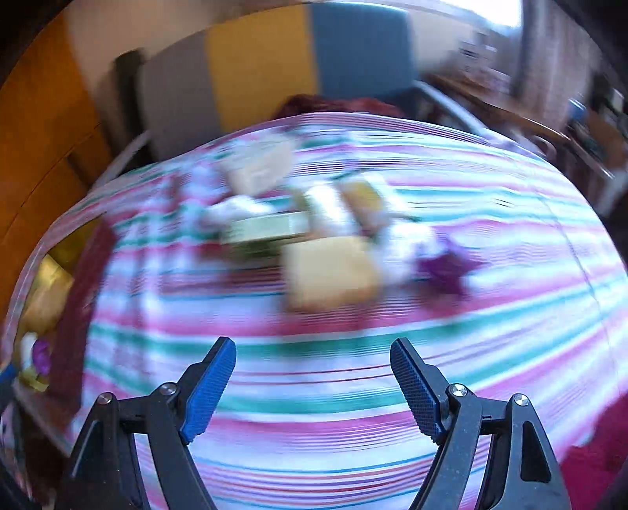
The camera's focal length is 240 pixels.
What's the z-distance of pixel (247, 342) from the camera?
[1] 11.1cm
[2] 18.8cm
[2] 18.8cm
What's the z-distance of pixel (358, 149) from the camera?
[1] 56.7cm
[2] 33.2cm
[2] 33.2cm
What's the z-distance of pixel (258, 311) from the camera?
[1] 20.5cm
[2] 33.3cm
[1] 20.5cm
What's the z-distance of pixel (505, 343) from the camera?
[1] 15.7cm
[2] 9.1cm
[1] 15.7cm
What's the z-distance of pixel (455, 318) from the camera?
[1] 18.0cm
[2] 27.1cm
[1] 18.0cm
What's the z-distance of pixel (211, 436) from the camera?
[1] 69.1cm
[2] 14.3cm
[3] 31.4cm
[2] 14.3cm
